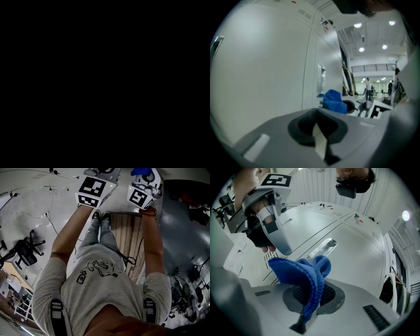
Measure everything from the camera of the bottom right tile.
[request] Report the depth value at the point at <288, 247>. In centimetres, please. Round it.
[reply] 10 cm
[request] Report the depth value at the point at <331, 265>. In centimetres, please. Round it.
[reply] 12 cm
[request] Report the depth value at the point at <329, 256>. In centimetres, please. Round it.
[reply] 14 cm
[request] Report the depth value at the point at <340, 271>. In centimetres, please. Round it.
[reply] 11 cm
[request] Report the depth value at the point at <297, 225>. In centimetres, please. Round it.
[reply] 22 cm
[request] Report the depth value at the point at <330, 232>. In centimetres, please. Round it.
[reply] 18 cm
